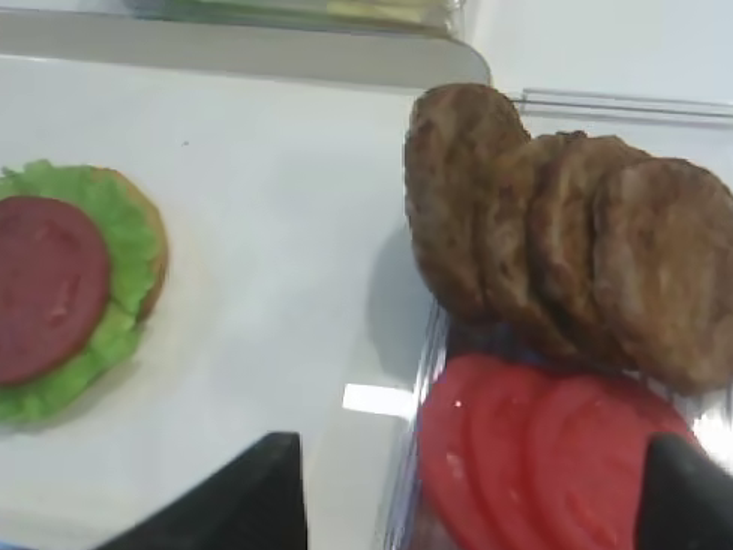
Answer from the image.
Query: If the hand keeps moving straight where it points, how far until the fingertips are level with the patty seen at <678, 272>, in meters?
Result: 0.153 m.
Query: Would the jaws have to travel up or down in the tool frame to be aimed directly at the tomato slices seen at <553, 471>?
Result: Shift down.
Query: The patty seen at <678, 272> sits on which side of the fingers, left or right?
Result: I'm going with right.
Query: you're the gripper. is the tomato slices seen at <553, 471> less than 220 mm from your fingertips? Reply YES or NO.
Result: YES
